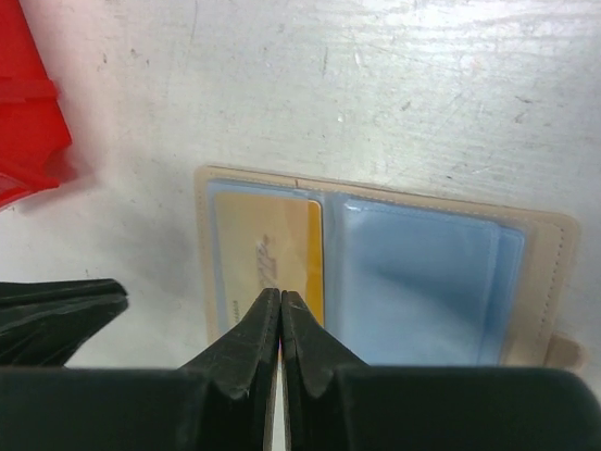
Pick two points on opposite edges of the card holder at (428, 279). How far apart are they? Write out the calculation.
Physical size ≈ 16.3 cm
Edges: (201, 251), (556, 301)
Size in pixels = √((556 - 201)² + (301 - 251)²) = 359 px
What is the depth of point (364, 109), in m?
0.158
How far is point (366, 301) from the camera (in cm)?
17.9
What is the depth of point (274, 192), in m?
0.189
